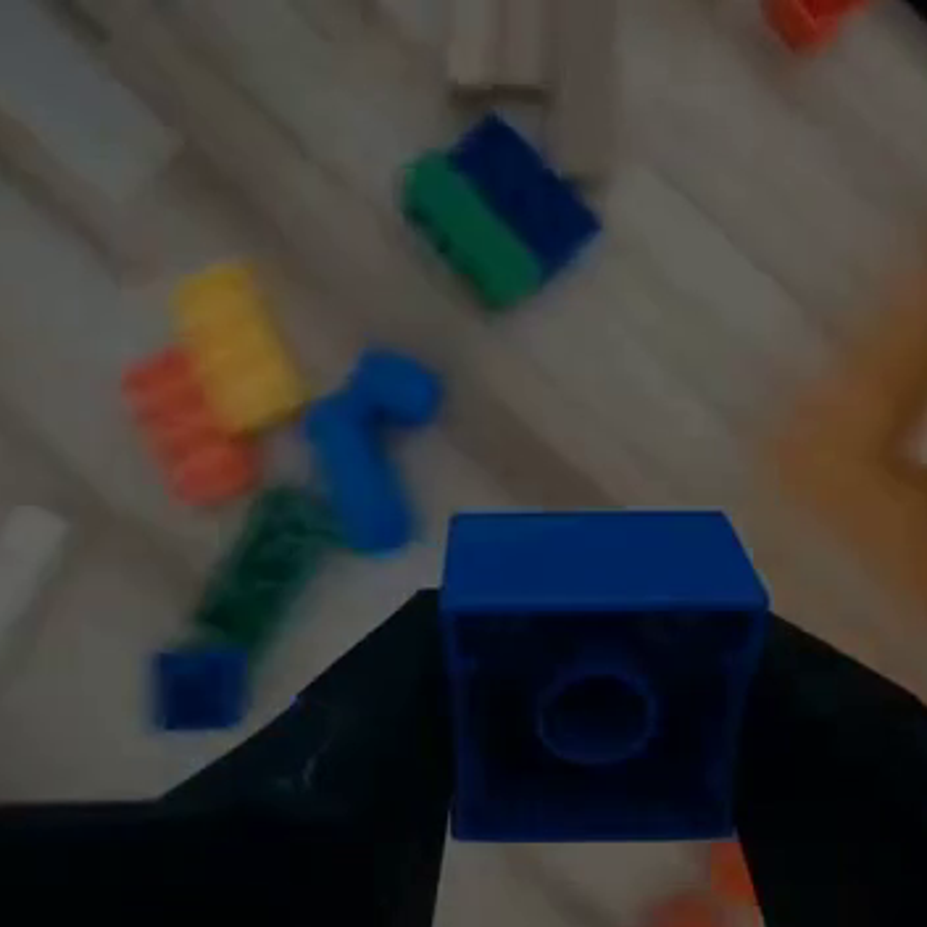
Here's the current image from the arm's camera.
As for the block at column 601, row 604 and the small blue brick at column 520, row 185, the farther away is the small blue brick.
